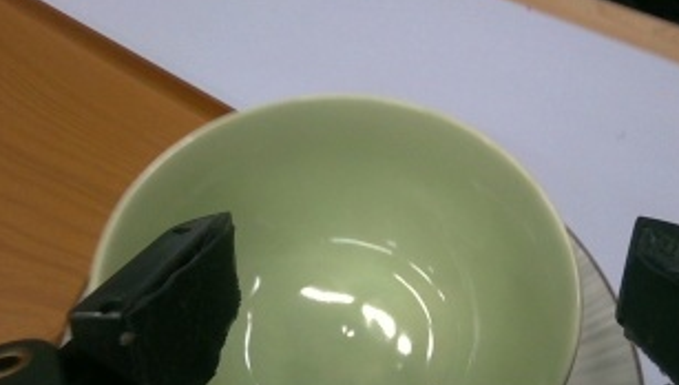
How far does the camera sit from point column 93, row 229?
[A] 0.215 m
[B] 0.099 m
[A]
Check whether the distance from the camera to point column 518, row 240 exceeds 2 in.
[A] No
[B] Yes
[B]
